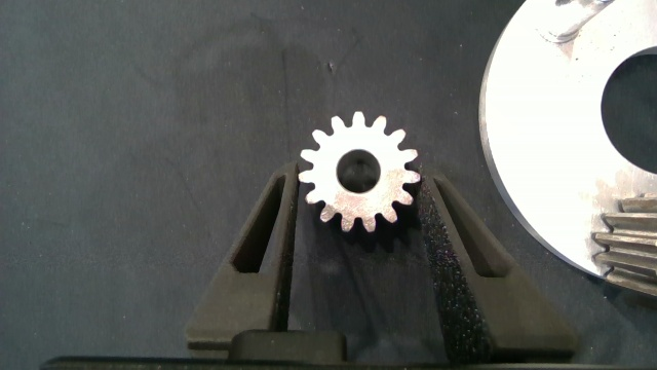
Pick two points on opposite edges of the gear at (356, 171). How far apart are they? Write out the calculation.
Actual size ≈ 3.8 cm
Edges: (310, 169), (418, 174)
Size in the image = √((418 − 310)² + (174 − 169)²) = 108 px
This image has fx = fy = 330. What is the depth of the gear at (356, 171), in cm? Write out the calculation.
Depth = focal length × actual size / size in the image = 330 × 3.8 / 108 = 11.6 cm
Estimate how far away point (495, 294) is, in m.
0.072
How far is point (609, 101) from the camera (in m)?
0.135
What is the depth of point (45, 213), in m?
0.147
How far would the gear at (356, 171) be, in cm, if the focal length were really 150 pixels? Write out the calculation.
Depth = focal length × actual size / size in the image = 150 × 3.8 / 108 = 5.3 cm
